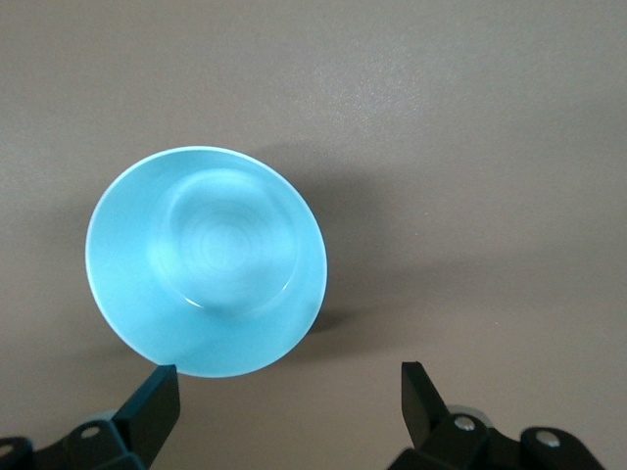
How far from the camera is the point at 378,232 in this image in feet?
0.748

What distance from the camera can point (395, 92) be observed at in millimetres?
210

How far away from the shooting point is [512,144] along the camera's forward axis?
21.6cm

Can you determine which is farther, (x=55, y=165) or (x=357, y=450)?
(x=357, y=450)

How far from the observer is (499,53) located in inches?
8.09

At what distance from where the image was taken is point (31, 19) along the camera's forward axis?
204 millimetres

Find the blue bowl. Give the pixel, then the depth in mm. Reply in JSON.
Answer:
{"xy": [207, 262], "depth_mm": 234}

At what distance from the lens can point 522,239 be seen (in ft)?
0.748

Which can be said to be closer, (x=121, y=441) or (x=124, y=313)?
(x=121, y=441)

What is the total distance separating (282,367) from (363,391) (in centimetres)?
5.6

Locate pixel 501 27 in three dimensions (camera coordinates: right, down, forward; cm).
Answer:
(10.0, -11.3, 20.3)

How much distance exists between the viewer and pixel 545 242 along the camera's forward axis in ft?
0.749

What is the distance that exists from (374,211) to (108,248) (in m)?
0.150

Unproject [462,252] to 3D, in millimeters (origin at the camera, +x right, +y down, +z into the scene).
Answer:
(89, 9, 230)

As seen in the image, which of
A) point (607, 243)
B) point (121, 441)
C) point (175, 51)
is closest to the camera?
point (121, 441)

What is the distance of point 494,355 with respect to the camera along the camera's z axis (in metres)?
0.245

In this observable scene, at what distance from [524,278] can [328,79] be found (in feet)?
0.552

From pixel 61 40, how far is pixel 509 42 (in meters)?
0.245
